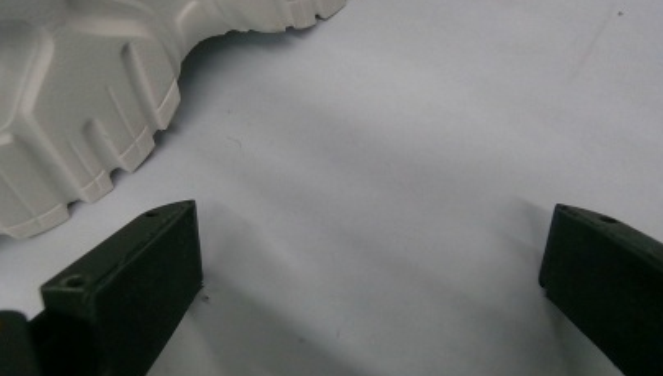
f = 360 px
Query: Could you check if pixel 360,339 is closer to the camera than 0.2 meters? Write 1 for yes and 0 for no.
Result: 1
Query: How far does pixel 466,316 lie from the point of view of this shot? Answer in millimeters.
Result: around 95 millimeters
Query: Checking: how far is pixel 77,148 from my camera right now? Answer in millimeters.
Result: around 94 millimeters
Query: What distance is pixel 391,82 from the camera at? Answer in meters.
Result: around 0.129 meters
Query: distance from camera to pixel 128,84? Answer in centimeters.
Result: around 9.6 centimeters
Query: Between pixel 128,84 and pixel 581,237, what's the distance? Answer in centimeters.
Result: around 11.4 centimeters
